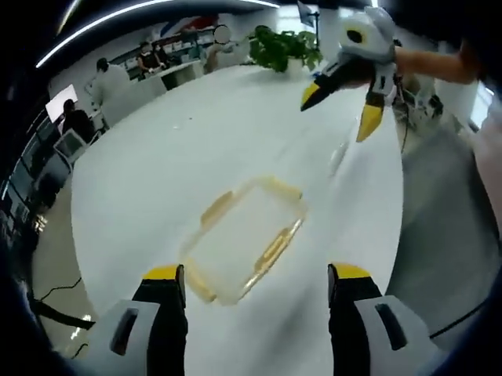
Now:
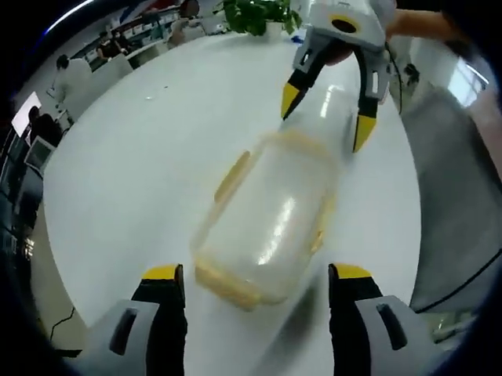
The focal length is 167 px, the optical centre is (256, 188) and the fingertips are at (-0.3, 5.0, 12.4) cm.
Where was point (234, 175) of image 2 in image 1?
[218, 207]
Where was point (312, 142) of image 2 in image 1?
[289, 189]
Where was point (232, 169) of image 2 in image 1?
[215, 203]
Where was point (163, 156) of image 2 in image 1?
[176, 181]
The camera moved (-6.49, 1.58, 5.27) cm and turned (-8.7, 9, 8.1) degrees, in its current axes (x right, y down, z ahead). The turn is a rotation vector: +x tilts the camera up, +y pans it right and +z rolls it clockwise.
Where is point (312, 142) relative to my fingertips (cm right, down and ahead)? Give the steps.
Match in image 1: (289, 189)
Lens distortion: small
Without the rotation = (289, 189) rotated by (8.7, -9, -8.1) degrees = (261, 161)
Shift in x = 261 - 312 = -51 px
Pixels from centre = 261 - 256 = 5 px
Depth = (focal length · move right - pixels from centre · move ahead) / shift = (167 · (-6.49) - 5 · 5.27) / (-51) = (-1083.83 - 26.35) / (-51) = -1110.18 / (-51) = 21.8 cm
Right of the camera ≈ 7.9 cm
Down from the camera ≈ -6.4 cm
Offset = (right, down, depth) - fingertips = (7.9, -6.4, 21.8) - (-0.3, 5.0, 12.4) = (8.2, -11.4, 9.4) cm
Between the fingers? no
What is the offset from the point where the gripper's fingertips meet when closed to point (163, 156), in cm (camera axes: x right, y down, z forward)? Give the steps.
Match in image 1: (176, 181)
Lens distortion: too large to triangulate
Depth ≈ 20.7 cm
Right of the camera ≈ -13.1 cm
Down from the camera ≈ -4.6 cm
Offset = (right, down, depth) - fingertips = (-13.1, -4.6, 20.7) - (-0.3, 5.0, 12.4) = (-12.8, -9.6, 8.3) cm
Between the fingers? no
